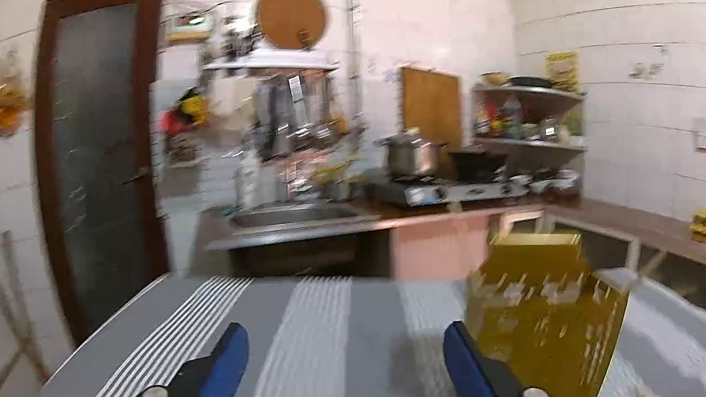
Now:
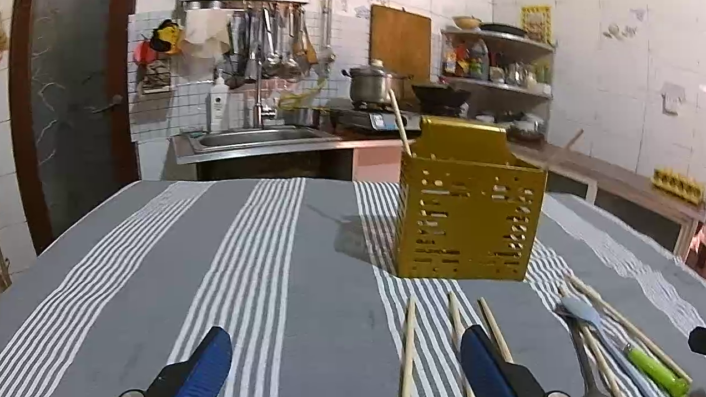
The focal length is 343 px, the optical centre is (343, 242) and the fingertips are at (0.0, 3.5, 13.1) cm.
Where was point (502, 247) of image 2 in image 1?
[578, 378]
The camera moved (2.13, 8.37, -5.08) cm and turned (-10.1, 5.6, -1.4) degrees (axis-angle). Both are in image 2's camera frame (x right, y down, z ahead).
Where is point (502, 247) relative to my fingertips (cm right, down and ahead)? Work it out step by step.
Same point in image 1: (578, 378)
Lens distortion: too large to triangulate
Depth by eye: about 33.8 cm
Right of the camera: about 16.9 cm
Down from the camera: about 0.6 cm
From the fingertips = (right, down, depth) - fingertips = (16.9, 0.6, 33.8) - (0.0, 3.5, 13.1) = (16.9, -2.9, 20.7) cm
Would closing now pinch that exact spot? no
